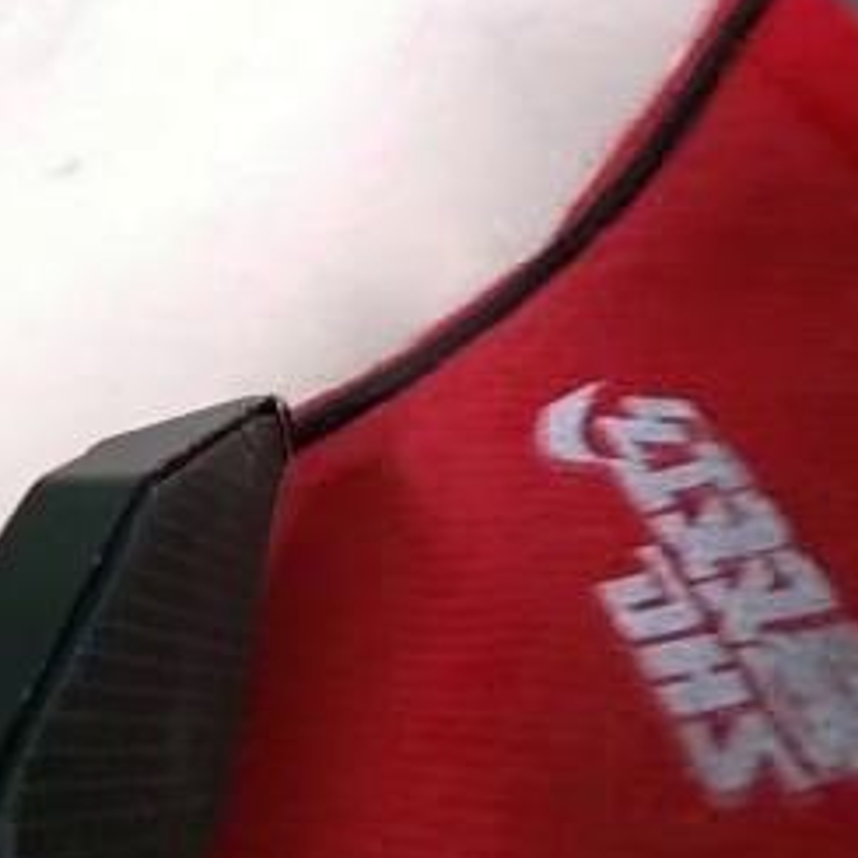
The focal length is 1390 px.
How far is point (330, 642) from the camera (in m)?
0.099
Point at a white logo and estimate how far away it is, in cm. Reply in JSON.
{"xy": [772, 688], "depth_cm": 9.2}
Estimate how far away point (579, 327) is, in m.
0.109
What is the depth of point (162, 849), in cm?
7.6
